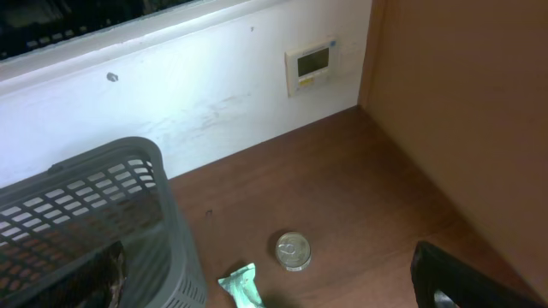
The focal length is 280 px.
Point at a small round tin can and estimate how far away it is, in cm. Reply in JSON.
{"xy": [294, 252], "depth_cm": 57.8}
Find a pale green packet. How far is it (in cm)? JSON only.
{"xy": [238, 283], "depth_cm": 53.5}
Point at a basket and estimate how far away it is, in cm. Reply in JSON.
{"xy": [98, 202], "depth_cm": 53.7}
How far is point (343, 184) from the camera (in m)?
0.698
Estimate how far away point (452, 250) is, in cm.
57.8
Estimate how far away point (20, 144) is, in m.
0.524
